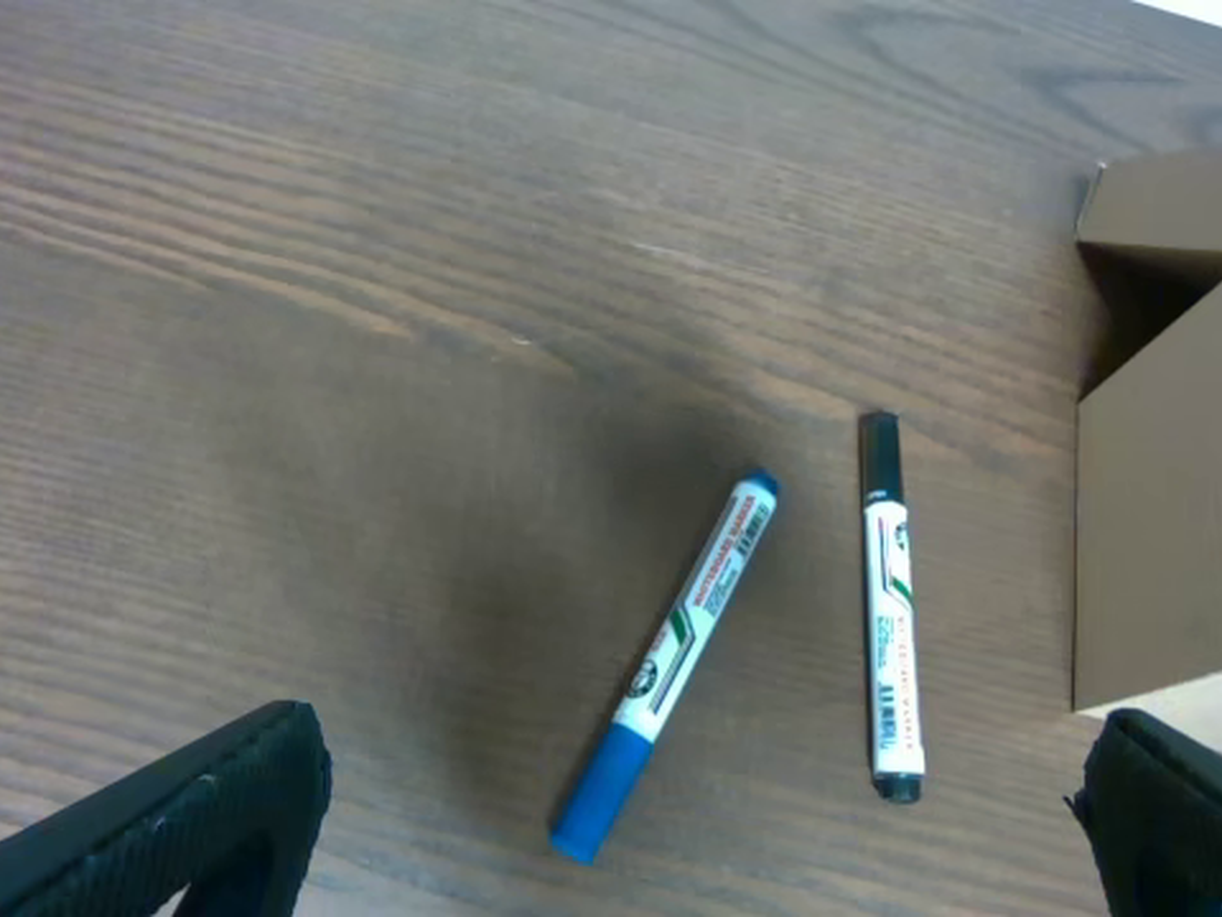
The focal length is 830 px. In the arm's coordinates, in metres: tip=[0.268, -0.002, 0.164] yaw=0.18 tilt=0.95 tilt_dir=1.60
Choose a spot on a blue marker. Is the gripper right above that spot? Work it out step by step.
Blue marker: at (625, 750)
Where the gripper would land: (583, 830)
Offset right in the picture: about 0.011 m
Offset up in the picture: about 0.022 m
Picture right, in the arm's axes = (cos(yaw), sin(yaw)) = (cos(0.18), sin(0.18)) = (0.984, 0.179)
Picture up, in the arm's axes = (-sin(yaw), cos(yaw)) = (-0.179, 0.984)
Move = offset right * picture right + offset up * picture up = 0.011 * (0.984, 0.179) + 0.022 * (-0.179, 0.984) = (0.007, 0.024) m
Target = tip + move = (0.268, -0.002) + (0.007, 0.024) = (0.275, 0.022) m
Length of the move = sqrt(0.007^2 + 0.024^2) = 0.025 m
Lined up (within 0.02 m)? 0.025 >= 0.02, so no
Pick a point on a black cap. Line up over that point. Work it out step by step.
Black cap: at (879, 424)
Where the gripper would land: (583, 830)
Offset right in the picture: about 0.104 m
Offset up in the picture: about 0.146 m
Picture right, in the arm's axes = (cos(yaw), sin(yaw)) = (cos(0.18), sin(0.18)) = (0.984, 0.179)
Picture up, in the arm's axes = (-sin(yaw), cos(yaw)) = (-0.179, 0.984)
Move = offset right * picture right + offset up * picture up = 0.104 * (0.984, 0.179) + 0.146 * (-0.179, 0.984) = (0.076, 0.162) m
Target = tip + move = (0.268, -0.002) + (0.076, 0.162) = (0.344, 0.160) m
Length of the move = sqrt(0.076^2 + 0.162^2) = 0.179 m
Lined up before moving (within 0.02 m)? 0.179 >= 0.02, so no
